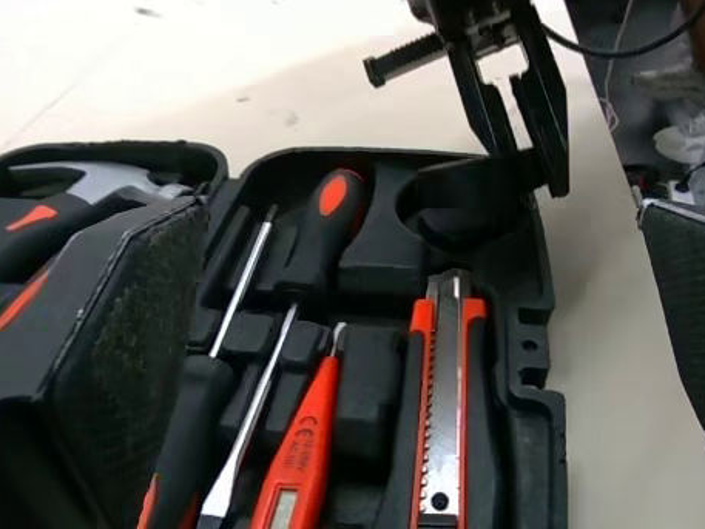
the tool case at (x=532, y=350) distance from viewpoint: 8 inches
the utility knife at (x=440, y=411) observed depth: 8 inches
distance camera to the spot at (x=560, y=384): 10 inches
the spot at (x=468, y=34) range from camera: 9 inches
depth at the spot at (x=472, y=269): 9 inches
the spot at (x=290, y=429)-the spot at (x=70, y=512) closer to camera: the spot at (x=70, y=512)
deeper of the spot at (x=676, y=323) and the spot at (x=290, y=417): the spot at (x=290, y=417)
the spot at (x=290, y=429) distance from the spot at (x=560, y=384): 5 inches
